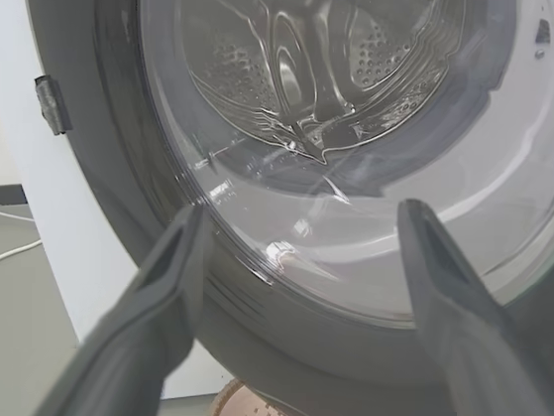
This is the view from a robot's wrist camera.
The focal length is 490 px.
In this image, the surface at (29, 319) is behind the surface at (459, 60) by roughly 0.412 meters.
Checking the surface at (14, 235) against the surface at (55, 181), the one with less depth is the surface at (55, 181).
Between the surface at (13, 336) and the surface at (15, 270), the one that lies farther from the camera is the surface at (15, 270).
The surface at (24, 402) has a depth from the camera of 0.723 meters.
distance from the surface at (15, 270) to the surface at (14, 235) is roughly 0.130 meters
